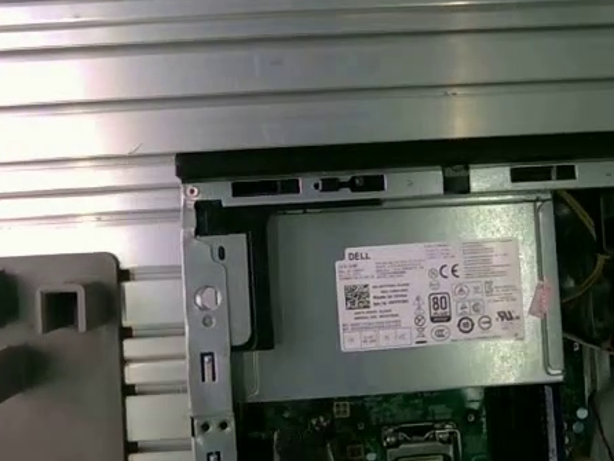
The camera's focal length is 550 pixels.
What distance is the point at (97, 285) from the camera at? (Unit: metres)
0.359 metres
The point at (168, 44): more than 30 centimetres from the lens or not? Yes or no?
yes
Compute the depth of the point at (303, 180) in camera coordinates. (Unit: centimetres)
21.6 centimetres
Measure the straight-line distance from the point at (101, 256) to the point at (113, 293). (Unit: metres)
0.027 metres
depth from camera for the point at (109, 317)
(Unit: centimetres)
36.2 centimetres
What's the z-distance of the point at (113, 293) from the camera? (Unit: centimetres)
36.4 centimetres
